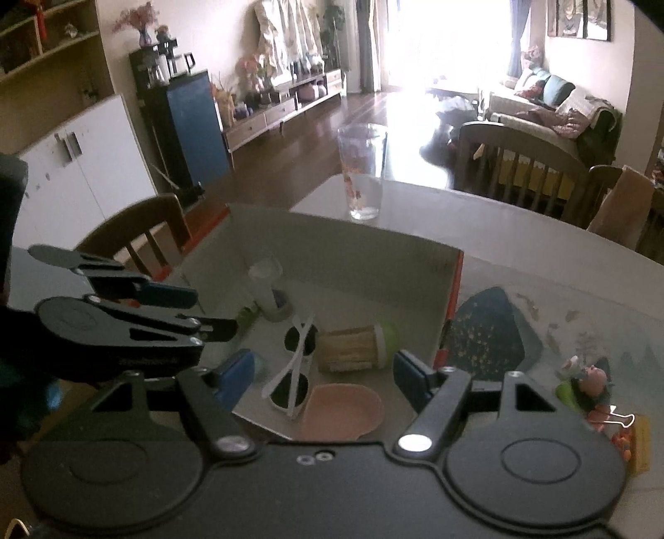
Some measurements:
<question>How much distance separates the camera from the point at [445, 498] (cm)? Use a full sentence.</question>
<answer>The distance from the camera to the point at [445, 498] is 4.1 centimeters.</answer>
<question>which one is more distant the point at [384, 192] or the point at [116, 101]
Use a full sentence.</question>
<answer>Between the point at [384, 192] and the point at [116, 101], the greater distance from the camera belongs to the point at [116, 101].</answer>
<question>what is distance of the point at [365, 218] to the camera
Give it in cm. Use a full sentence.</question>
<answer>The point at [365, 218] appears at a camera distance of 49.9 centimeters.</answer>
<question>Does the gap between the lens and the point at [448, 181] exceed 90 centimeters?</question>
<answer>Yes</answer>
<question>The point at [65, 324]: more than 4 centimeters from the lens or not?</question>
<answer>Yes</answer>
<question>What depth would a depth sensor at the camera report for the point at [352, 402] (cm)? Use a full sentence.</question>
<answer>In this image, the depth of the point at [352, 402] is roughly 27.8 centimeters.</answer>
